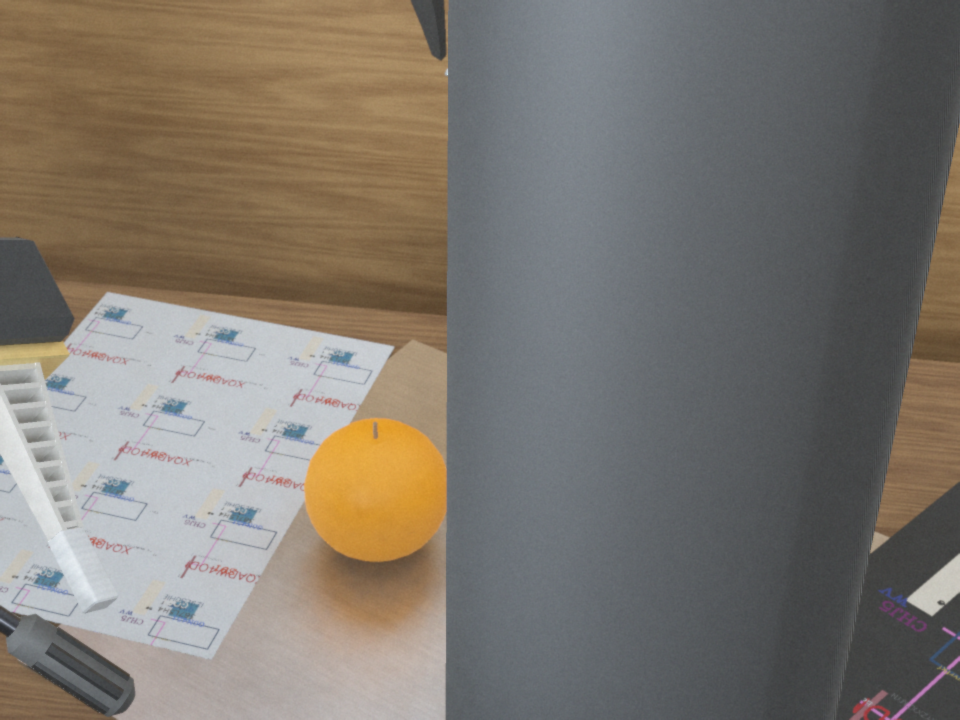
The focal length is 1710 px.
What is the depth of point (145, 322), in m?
1.152
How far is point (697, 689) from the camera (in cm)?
29.9
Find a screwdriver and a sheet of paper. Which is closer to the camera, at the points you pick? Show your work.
Screwdriver: at (68, 663), depth ≈ 47.7 cm
Sheet of paper: at (180, 463), depth ≈ 103.3 cm
Compare the depths: 47.7 < 103.3
Closer: screwdriver
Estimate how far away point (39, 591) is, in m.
0.943
